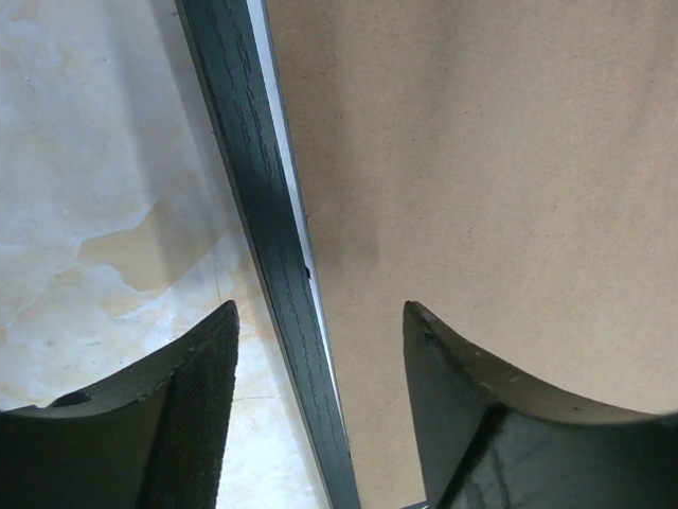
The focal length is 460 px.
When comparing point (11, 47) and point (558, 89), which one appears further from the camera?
point (558, 89)

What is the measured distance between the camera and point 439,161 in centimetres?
16.7

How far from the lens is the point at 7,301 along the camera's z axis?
0.437 ft

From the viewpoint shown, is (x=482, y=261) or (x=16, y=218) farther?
(x=482, y=261)

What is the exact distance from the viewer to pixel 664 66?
19.2 cm

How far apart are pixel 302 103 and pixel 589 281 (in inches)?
7.39

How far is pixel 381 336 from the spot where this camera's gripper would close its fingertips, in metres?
0.062

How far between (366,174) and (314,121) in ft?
0.090

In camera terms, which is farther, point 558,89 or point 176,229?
point 558,89

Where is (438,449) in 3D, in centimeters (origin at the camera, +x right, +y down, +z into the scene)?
(2.2, 4.4, 10.4)

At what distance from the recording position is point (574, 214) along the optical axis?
0.696 ft

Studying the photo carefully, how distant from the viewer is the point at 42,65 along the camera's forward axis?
0.361ft

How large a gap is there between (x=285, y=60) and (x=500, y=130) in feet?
0.283

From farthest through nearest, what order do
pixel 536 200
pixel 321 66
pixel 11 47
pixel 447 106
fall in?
pixel 536 200 > pixel 447 106 > pixel 321 66 > pixel 11 47

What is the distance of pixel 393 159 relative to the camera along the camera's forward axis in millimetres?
159

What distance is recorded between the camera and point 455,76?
151mm

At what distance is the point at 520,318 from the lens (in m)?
0.235

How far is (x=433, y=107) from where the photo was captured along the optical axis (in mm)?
154

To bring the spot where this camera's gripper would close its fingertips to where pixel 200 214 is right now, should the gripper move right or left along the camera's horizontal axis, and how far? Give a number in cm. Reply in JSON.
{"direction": "left", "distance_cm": 3.9}

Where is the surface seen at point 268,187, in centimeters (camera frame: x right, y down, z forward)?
(-2.2, -2.1, 14.1)

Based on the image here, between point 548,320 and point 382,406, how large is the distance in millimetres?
99

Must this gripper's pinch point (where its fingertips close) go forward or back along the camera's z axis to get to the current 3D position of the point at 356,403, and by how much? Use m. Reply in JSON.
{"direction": "forward", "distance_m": 0.069}

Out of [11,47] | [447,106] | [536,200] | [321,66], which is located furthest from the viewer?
[536,200]

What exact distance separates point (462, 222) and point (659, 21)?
10.7cm

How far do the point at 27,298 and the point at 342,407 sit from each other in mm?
138

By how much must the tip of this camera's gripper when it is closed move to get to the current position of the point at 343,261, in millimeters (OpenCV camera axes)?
(7, -17, 24)

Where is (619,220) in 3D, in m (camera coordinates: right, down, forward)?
(0.138, -0.017, 0.229)
